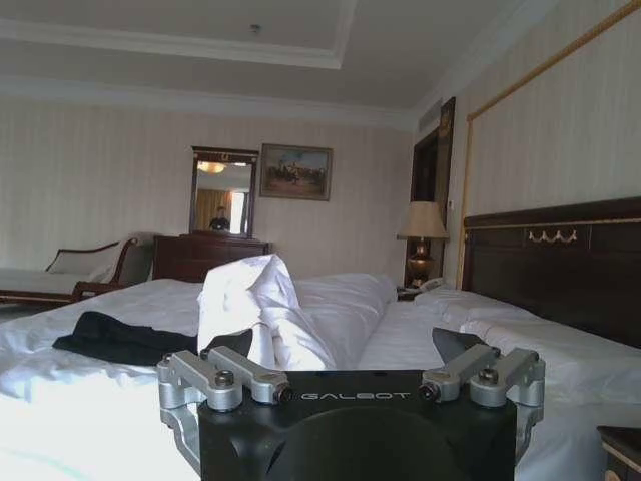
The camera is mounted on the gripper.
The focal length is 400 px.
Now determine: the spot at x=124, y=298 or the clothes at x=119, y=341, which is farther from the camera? the spot at x=124, y=298
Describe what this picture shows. A robot gripper is in front of an unmade bed with white bedding in a room with dark wooden furniture, a lamp, a mirror and a framed picture on the wall.
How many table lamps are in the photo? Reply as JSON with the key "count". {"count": 1}
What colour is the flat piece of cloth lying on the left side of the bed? Black
